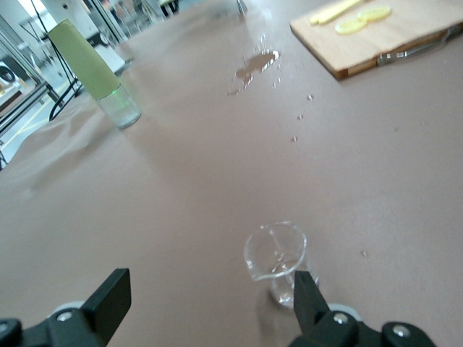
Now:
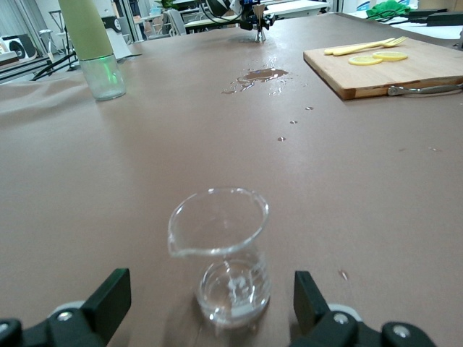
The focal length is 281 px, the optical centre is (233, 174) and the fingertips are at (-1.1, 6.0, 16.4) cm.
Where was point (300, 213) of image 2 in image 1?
[323, 210]
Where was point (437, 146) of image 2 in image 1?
[426, 118]
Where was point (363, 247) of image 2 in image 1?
[376, 229]
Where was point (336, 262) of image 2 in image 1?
[357, 245]
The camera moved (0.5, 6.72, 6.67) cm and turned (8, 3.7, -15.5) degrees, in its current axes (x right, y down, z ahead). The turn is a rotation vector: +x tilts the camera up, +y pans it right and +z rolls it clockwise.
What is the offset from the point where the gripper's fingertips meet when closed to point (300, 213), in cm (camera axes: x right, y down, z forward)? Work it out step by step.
In image 1: (323, 210)
Lens distortion: small
Without the rotation = (323, 210) rotated by (-8, -3.7, 15.5) degrees = (288, 270)
Shift in y = 270 - 213 = 57 px
Pixels from centre = 270 - 174 = 96 px
Depth = (focal length × move down - pixels from centre × move ahead) / shift = (281 × 6.72 - 96 × 6.67) / 57 = (1888.32 - 640.32) / 57 = 1248 / 57 = 21.9 cm
Right of the camera = (x - centre x) × depth / focal length = (300 - 233) × 21.9 / 281 = 5.2 cm
Down from the camera = (y - centre y) × depth / focal length = (213 - 174) × 21.9 / 281 = 3.0 cm
From the fingertips = (right, down, depth) - fingertips = (5.2, 3.0, 21.9) - (-1.1, 6.0, 16.4) = (6.3, -3.0, 5.5) cm
Would closing now pinch that exact spot? no
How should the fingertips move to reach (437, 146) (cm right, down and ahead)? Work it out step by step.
In image 1: (426, 118)
Lens distortion: small
Without the rotation = (426, 118) rotated by (-8, -3.7, 15.5) degrees = (402, 207)
Shift in y = 207 - 146 = 61 px
Pixels from centre = 207 - 174 = 33 px
Depth = (focal length × move down - pixels from centre × move ahead) / shift = (281 × 6.72 - 33 × 6.67) / 61 = (1888.32 - 220.11) / 61 = 1668.21 / 61 = 27.3 cm
Right of the camera ≈ 20.1 cm
Down from the camera ≈ -2.8 cm
From the fingertips = (right, down, depth) - fingertips = (20.1, -2.8, 27.3) - (-1.1, 6.0, 16.4) = (21.2, -8.8, 10.9) cm
Would closing now pinch that exact spot? no
